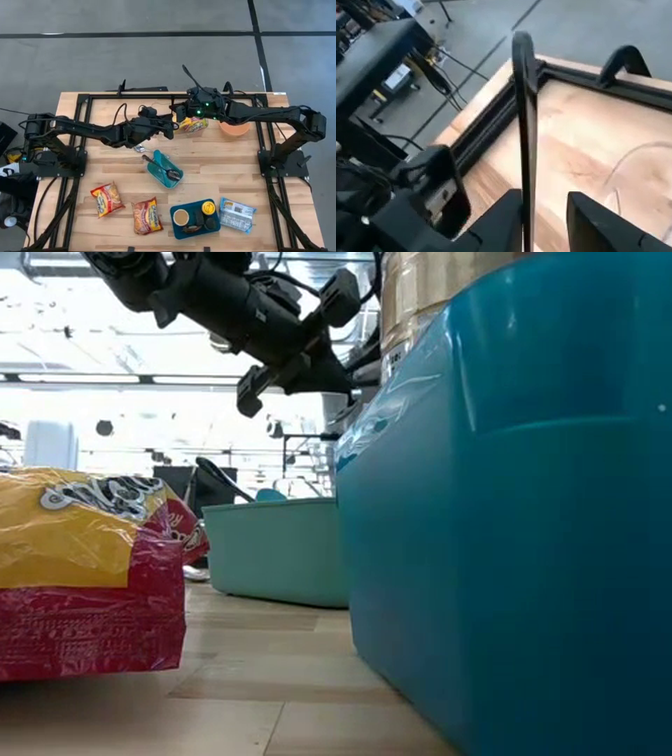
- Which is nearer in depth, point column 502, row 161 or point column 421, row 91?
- point column 502, row 161
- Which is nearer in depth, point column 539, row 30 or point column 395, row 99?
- point column 539, row 30
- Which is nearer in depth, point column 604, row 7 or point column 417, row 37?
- point column 417, row 37
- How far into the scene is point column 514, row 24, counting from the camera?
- 3.07 m
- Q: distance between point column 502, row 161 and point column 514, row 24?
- 2.71 m
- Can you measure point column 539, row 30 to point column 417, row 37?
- 1.90 m
